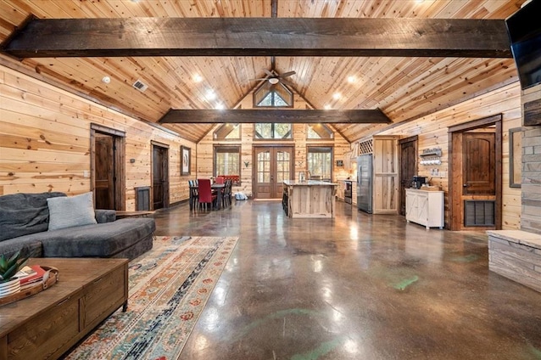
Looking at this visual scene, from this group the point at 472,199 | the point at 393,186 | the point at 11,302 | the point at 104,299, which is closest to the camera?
the point at 11,302

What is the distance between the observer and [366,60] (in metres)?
4.89

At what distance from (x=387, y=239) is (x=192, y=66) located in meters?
5.50

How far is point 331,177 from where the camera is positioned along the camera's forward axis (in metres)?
10.8

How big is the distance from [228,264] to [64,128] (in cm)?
349

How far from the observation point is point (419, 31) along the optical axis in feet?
9.22

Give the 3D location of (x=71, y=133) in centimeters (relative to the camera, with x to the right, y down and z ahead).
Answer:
(-334, -78, 399)

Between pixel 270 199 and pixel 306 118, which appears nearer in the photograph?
pixel 306 118

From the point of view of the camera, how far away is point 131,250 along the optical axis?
10.1ft

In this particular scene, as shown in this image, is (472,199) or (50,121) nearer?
(50,121)

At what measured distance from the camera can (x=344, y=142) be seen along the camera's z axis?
10480 mm

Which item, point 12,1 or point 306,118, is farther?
point 306,118

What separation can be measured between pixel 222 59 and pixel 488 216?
23.0 feet

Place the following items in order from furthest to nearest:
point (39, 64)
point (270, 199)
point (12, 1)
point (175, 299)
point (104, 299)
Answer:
point (270, 199)
point (39, 64)
point (12, 1)
point (175, 299)
point (104, 299)

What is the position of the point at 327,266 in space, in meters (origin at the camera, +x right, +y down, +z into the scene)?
(0.71, 1.07, 2.96)

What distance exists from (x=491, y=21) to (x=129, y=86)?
582 cm

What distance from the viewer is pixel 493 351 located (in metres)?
1.54

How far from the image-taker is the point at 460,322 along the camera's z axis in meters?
1.85

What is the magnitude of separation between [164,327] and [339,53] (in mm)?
3317

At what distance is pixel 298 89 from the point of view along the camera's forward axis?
9576 mm

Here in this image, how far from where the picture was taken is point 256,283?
98.8 inches

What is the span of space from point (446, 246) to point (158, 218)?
20.0 ft

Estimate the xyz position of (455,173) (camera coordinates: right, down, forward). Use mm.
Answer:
(3748, -130, 4821)
